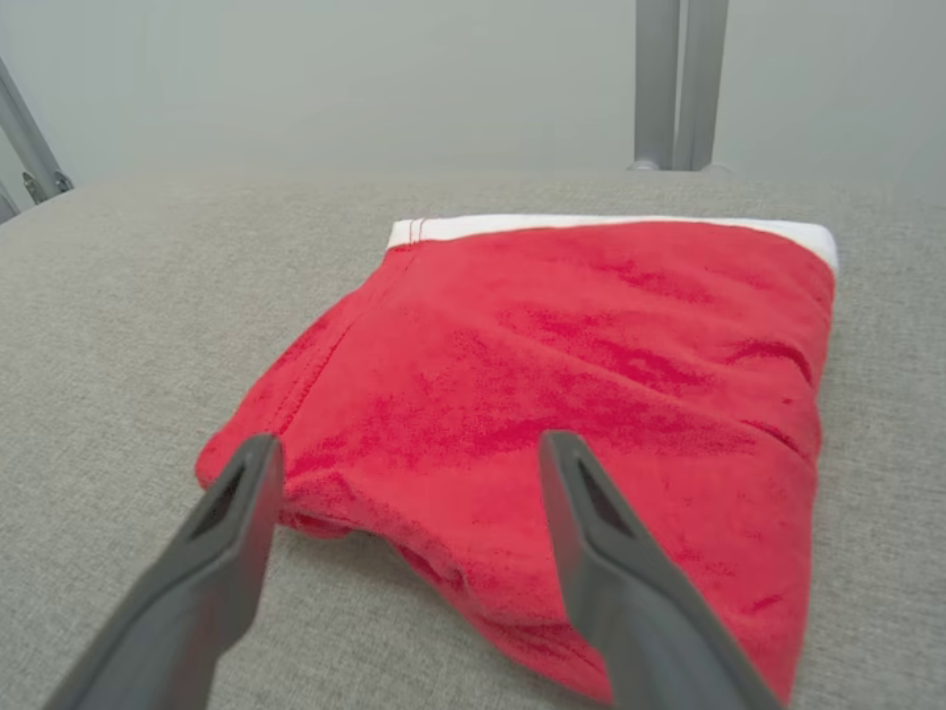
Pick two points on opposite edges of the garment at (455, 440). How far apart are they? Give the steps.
Physical size ~ 16.0 cm
Endpoints: (229, 421), (815, 471)
Size in pixels = sqrt((815 - 229)**2 + (471 - 421)**2) = 588 px
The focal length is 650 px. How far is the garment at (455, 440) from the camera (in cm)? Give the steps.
Depth = focal length * physical size / size in pixels = 650 * 16.0 / 588 = 17.7 cm
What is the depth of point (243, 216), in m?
0.437
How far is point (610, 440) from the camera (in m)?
0.170
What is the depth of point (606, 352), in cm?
18.7
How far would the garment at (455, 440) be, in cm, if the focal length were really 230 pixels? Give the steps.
Depth = focal length * physical size / size in pixels = 230 * 16.0 / 588 = 6.3 cm
